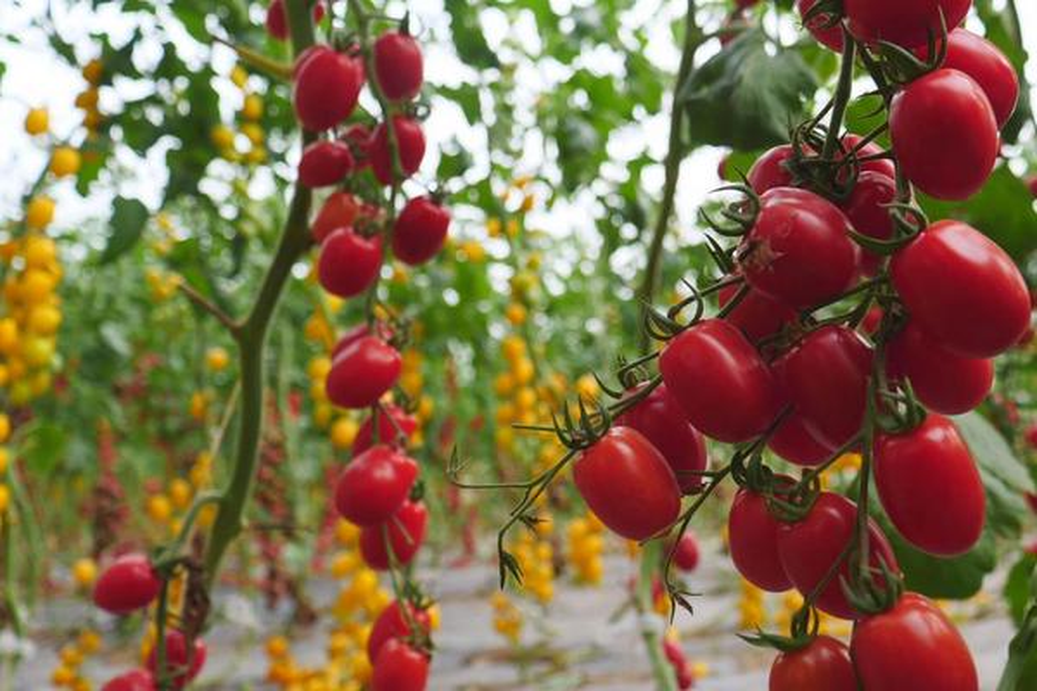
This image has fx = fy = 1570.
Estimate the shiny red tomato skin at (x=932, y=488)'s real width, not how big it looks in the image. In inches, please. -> 1.1 inches.
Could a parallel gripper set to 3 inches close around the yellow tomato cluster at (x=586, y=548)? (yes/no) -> Yes.
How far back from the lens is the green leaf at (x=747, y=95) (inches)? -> 29.4 inches.
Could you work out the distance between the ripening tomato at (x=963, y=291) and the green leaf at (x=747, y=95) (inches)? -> 13.0 inches.
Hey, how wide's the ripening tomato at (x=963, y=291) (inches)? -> 1.2 inches.
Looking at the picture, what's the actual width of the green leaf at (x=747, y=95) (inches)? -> 2.5 inches.
